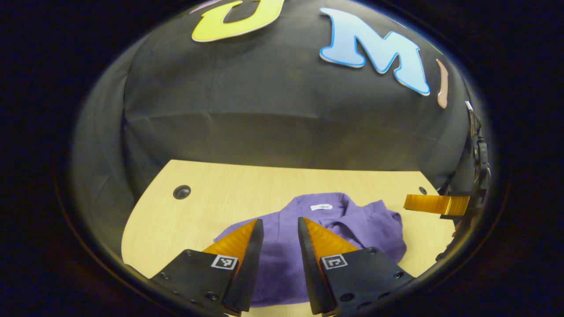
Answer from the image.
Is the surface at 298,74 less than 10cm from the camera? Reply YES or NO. NO
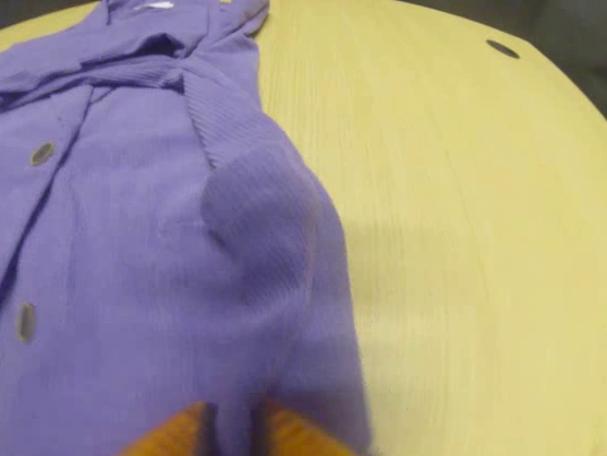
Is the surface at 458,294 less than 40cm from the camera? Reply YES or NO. YES
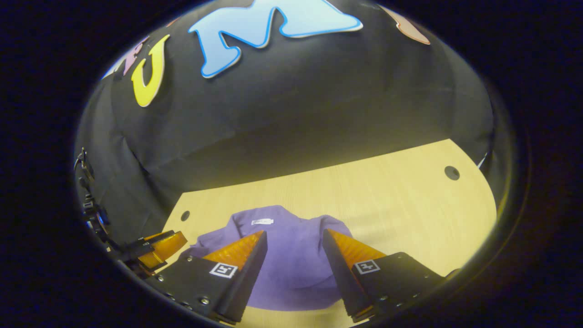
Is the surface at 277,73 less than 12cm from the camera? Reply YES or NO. NO
